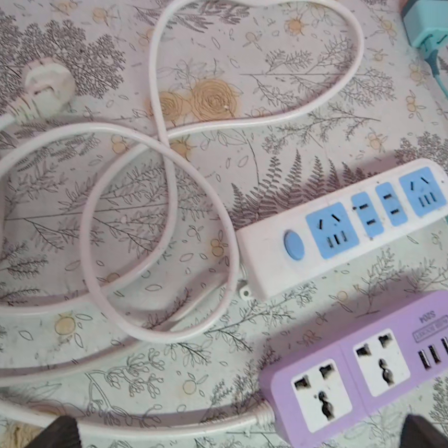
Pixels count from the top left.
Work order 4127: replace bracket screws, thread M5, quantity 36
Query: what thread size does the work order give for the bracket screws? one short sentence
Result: The bracket screws have an M5 thread.
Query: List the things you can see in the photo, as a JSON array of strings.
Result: ["white power strip with blue sockets", "purple power strip", "white plug", "white cables", "teal object with a cord", "patterned floral surface", "gripper fingertips"]
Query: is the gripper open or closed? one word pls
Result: Open
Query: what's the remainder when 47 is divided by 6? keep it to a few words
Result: the remainder is 5
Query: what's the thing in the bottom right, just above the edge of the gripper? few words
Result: a purple power strip
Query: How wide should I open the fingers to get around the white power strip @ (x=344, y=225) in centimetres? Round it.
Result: 5 centimetres
